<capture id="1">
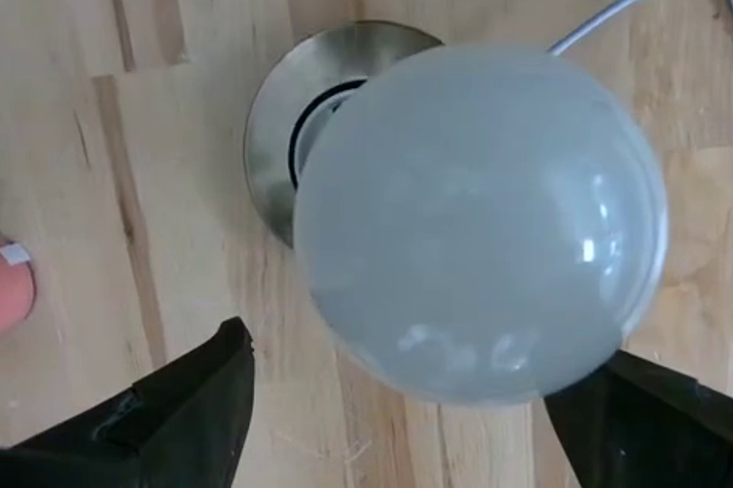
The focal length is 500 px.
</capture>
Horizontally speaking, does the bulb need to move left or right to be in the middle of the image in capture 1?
left
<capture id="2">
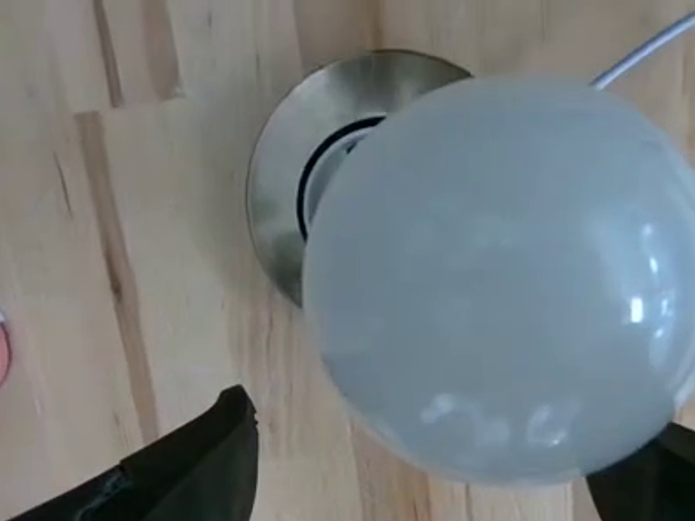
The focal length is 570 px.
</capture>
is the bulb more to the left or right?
right
